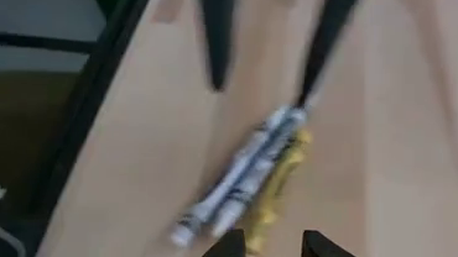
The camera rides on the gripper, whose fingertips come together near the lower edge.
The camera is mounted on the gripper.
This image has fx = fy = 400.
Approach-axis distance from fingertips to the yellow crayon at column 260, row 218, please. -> 6.4 centimeters
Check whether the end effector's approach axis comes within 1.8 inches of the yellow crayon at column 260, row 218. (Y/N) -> Y
